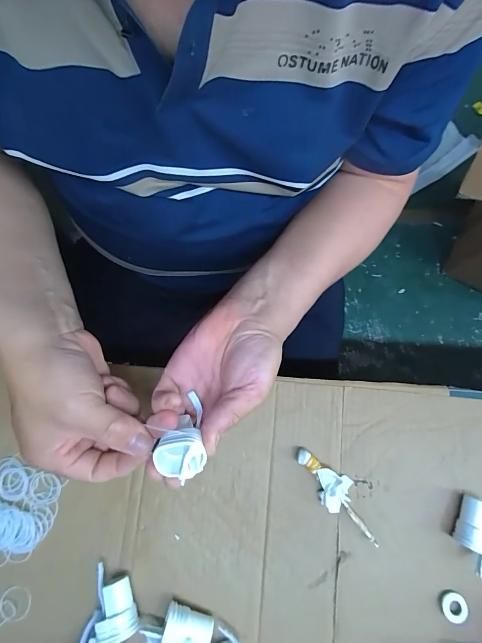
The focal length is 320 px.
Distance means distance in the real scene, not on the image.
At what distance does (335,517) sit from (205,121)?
1.236 feet

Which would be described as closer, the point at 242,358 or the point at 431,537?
the point at 242,358

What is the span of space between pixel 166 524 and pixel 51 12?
1.342 feet

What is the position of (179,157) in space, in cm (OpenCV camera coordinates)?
(-5.3, -14.2, 27.8)

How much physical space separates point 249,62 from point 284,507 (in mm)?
382

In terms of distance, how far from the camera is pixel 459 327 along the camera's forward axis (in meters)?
1.065

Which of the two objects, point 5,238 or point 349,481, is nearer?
point 5,238

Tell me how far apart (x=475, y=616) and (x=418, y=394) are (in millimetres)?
202

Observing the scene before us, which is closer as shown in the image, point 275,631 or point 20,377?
point 20,377

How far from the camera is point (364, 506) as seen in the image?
0.318m

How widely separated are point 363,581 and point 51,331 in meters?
0.360

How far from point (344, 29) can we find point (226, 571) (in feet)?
1.492

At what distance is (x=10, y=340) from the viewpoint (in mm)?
229

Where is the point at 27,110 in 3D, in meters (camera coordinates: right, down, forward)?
(-0.159, -0.158, 0.241)

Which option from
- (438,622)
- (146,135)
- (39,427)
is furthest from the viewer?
(438,622)

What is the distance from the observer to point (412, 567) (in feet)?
1.001

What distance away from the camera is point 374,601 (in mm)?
303

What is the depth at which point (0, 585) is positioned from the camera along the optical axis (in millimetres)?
321

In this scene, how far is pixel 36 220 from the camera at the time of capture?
0.312 metres

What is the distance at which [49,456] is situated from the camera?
23.3cm

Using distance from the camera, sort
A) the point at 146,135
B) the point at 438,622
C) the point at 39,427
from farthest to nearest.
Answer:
the point at 438,622, the point at 146,135, the point at 39,427

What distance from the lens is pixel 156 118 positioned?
243 millimetres

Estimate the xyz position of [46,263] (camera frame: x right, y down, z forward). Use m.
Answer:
(-0.174, -0.052, 0.288)
